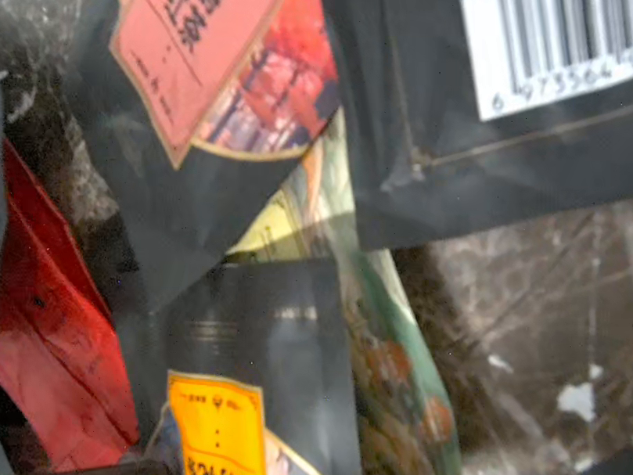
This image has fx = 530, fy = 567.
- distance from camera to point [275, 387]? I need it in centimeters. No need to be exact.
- 10 cm
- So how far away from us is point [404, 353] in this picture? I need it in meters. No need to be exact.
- 0.09 m
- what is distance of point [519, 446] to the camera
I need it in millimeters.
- 82 mm
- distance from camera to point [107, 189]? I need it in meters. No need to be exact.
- 0.14 m
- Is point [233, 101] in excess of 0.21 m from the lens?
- no
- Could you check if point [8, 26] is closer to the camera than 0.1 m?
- no
